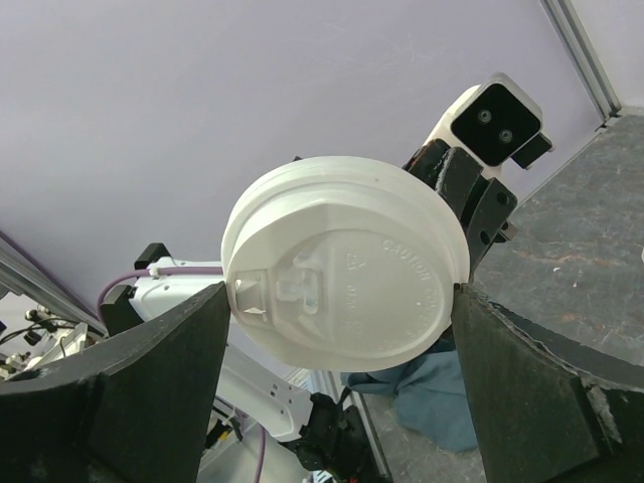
[request] Does the camera see the point at (520, 387) from a shorter distance than the point at (461, 304)?
[reply] yes
[request] Could you estimate how far the point at (403, 462) is from the camera? Tell me briefly.
[reply] Approximately 61.4cm.
[request] Of the two, the point at (117, 66) and the point at (581, 359), which is closest to the camera? Tell me briefly.
[reply] Pretty sure it's the point at (581, 359).
[request] Is the point at (599, 74) nearer than 40cm to the camera or not?
[reply] no
[request] Q: distance between the point at (520, 387) and the point at (581, 359)? Tell me briefly.
[reply] About 1.4cm.
[request] What is the distance between the point at (599, 74) and the point at (403, 462), measured point to point? Tell me briefly.
[reply] About 77.8cm.
[request] What depth would a depth sensor at the camera report for the point at (611, 141)? Tell me briefly.
[reply] Somewhere near 75.6cm.
